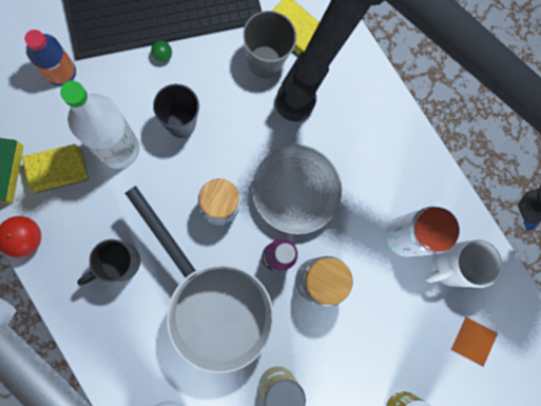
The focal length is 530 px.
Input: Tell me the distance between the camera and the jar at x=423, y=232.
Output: 84 centimetres
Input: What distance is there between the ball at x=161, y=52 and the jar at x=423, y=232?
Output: 55 centimetres
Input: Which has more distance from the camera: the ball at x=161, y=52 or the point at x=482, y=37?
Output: the ball at x=161, y=52
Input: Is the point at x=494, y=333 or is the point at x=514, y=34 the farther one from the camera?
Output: the point at x=514, y=34
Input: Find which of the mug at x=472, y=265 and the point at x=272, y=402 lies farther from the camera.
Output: the mug at x=472, y=265
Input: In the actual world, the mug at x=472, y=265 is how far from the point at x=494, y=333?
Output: 13 centimetres
